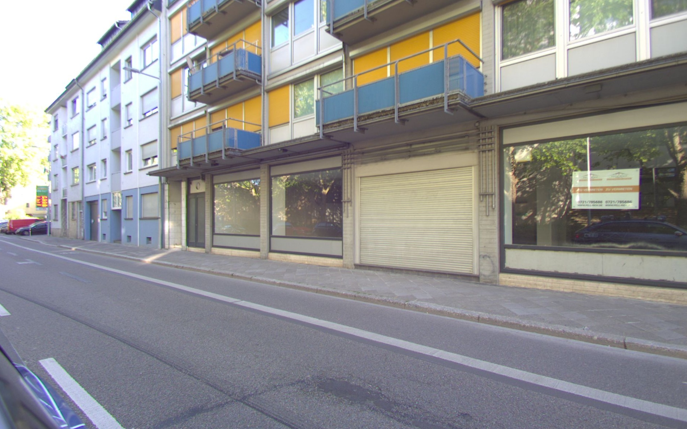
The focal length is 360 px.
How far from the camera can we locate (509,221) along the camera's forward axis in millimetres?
8107

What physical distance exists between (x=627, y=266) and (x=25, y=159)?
97.7 metres

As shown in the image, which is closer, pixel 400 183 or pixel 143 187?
pixel 400 183

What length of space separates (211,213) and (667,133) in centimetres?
1479

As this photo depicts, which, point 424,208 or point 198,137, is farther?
point 198,137

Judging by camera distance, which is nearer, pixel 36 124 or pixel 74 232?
pixel 74 232

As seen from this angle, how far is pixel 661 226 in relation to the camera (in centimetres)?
1679

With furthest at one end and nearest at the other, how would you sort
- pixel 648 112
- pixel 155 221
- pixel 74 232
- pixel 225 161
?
pixel 74 232 > pixel 155 221 > pixel 225 161 > pixel 648 112

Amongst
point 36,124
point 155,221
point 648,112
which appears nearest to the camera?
point 648,112

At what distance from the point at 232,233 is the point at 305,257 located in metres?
6.03

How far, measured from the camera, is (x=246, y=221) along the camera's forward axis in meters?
17.0

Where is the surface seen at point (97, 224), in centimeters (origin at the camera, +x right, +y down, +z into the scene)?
(-1865, 75, 2714)

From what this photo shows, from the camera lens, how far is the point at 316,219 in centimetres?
2057

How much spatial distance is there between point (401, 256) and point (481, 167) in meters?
2.95

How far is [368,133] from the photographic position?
941cm

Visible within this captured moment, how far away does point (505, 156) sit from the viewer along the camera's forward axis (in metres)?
7.95

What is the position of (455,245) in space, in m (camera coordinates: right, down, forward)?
(2.61, 0.70, 8.54)

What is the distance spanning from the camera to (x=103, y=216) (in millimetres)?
25633

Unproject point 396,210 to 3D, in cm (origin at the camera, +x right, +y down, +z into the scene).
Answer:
(140, -10, 962)

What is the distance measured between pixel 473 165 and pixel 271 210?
7380 mm

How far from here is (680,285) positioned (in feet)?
19.9

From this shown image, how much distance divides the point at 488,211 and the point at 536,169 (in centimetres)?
549

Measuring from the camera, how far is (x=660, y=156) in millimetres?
9431
